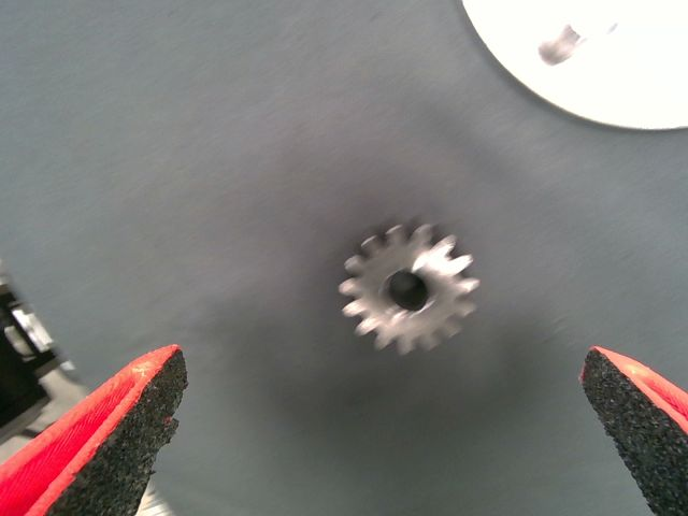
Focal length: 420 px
Operator: In terms of distance to the camera, which is greater: the surface at (36, 144) or the surface at (177, 466)?
Robot: surface at (177, 466)
Operator: What is the distance between the camera and the surface at (275, 162)? I need it in mm. Number only.
Robot: 150
Operator: Depth of the surface at (258, 263) from the viewer? I need it in mm. Number only.
Robot: 160
